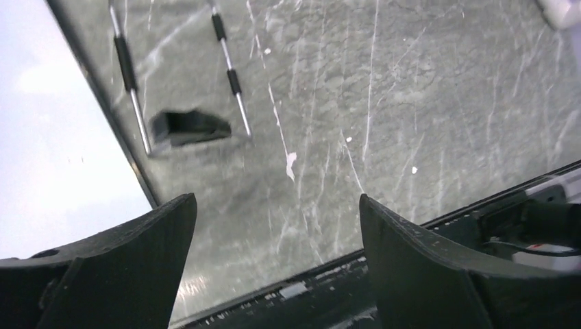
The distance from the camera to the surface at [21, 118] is 253 millimetres.
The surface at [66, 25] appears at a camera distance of 275 millimetres.
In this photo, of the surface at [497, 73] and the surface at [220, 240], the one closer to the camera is the surface at [220, 240].
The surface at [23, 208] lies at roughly 252 millimetres from the camera.
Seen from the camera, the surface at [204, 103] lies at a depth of 313 millimetres.
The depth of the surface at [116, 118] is 284 millimetres.
